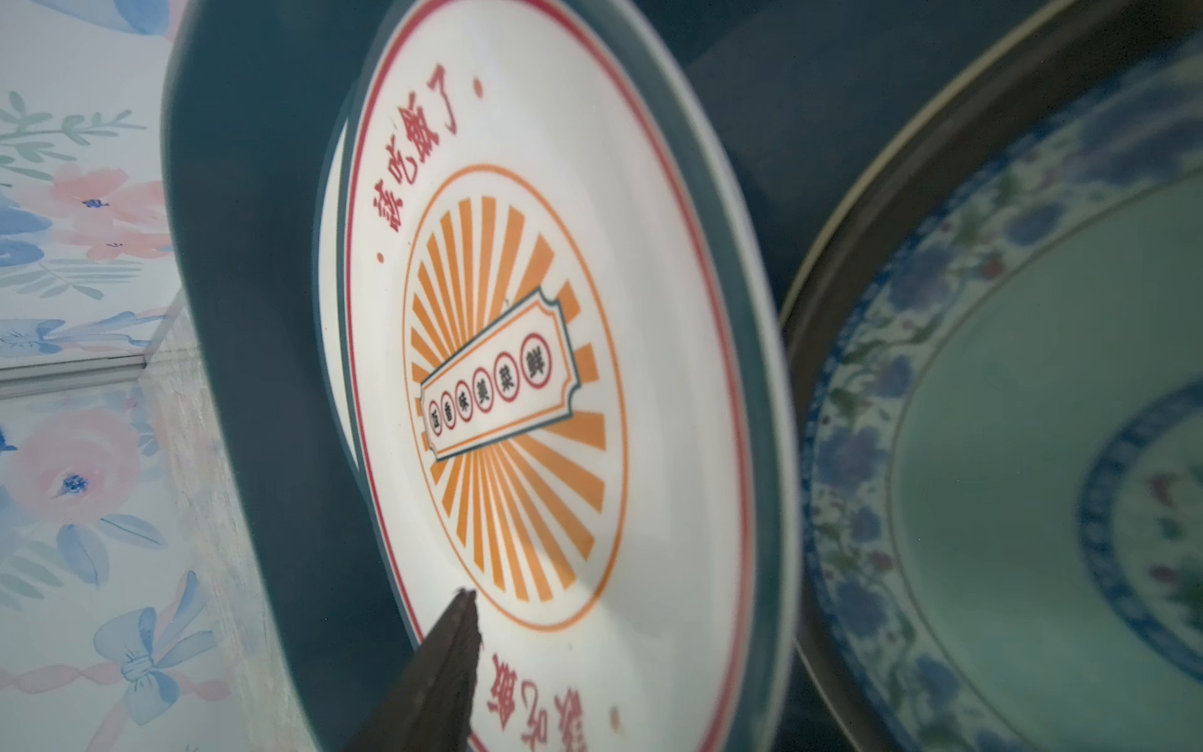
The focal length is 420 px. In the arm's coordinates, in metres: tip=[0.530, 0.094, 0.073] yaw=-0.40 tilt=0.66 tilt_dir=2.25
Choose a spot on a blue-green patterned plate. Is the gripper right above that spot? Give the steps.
Blue-green patterned plate: at (1042, 456)
Where the gripper would land: (598, 595)
Gap right in the image ≈ 0.075 m
Gap up in the image ≈ 0.041 m
Image right, in the arm's axes = (cos(yaw), sin(yaw)) = (cos(-0.40), sin(-0.40)) = (0.921, -0.389)
Image up, in the arm's axes = (-sin(yaw), cos(yaw)) = (0.389, 0.921)
Move = gap right × image right + gap up × image up = 0.075 × (0.921, -0.389) + 0.041 × (0.389, 0.921) = (0.085, 0.009) m
New position = tip + move = (0.530, 0.094) + (0.085, 0.009) = (0.615, 0.103) m
Distance to move = √(0.085² + 0.009²) = 0.085 m
Lined up (within 0.02 m)? 0.085 ≥ 0.02, so no
